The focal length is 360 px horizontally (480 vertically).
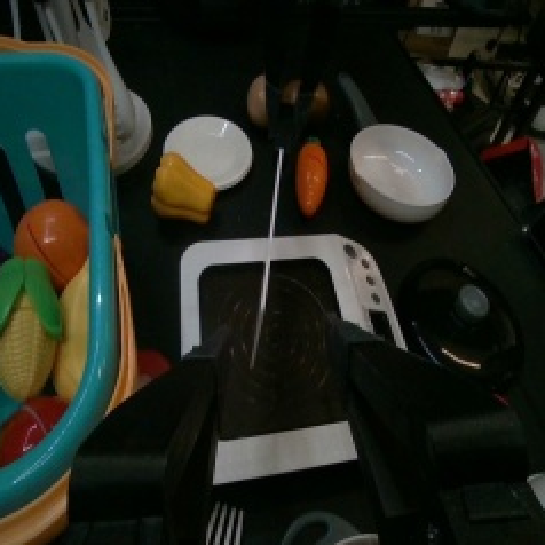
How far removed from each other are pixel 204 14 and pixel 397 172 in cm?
33.3

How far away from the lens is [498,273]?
0.380m

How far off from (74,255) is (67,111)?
8.0cm

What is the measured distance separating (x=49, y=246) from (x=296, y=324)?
19.0 centimetres

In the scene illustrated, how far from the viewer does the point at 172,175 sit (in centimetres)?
33.6

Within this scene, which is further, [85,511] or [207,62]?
[207,62]

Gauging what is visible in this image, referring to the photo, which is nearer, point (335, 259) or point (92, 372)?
point (92, 372)

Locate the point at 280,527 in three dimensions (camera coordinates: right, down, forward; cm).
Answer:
(0.5, 13.0, 24.1)

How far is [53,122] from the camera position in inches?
10.49

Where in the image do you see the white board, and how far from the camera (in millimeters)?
(324, 273), 320 millimeters

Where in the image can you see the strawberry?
[152,365]

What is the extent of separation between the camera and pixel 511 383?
308 millimetres

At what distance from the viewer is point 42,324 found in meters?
0.226

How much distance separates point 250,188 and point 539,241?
0.324 metres

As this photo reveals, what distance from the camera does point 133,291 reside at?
1.047 feet

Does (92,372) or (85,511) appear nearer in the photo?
(85,511)

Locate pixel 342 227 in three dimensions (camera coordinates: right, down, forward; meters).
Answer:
(0.075, -0.036, 0.386)

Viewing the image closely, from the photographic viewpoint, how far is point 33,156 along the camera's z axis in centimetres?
27.5

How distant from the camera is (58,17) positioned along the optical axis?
0.984 ft

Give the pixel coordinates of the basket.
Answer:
[79,124]
